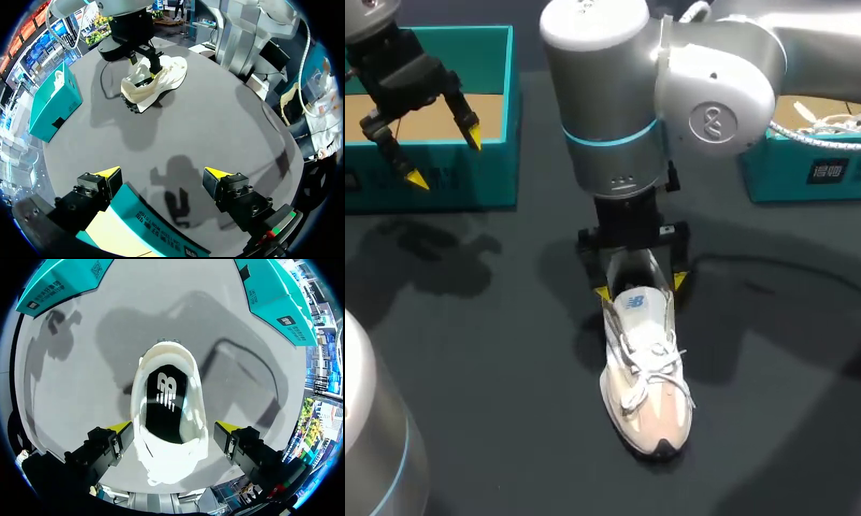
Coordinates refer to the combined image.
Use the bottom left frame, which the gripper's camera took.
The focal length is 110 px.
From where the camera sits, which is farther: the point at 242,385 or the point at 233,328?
the point at 242,385

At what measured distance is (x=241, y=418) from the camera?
0.815ft

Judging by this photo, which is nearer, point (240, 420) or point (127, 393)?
point (127, 393)

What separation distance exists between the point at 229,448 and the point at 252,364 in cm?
24.4

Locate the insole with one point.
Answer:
(163, 400)

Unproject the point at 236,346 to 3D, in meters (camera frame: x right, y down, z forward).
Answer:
(0.142, -0.082, 0.220)

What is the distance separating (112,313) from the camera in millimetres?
174

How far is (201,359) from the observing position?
8.36 inches

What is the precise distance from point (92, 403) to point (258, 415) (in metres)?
0.432

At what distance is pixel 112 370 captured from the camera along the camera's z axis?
0.191 metres

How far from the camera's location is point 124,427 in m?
0.089

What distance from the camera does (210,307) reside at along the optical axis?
200 mm

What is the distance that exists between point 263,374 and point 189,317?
249 mm

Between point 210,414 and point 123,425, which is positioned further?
point 210,414

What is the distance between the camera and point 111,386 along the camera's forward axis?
0.194 meters

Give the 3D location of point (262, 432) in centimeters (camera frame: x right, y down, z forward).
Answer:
(30.7, 17.4, 27.8)

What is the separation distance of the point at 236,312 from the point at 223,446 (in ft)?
0.926

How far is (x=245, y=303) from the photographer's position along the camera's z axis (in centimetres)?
21.0
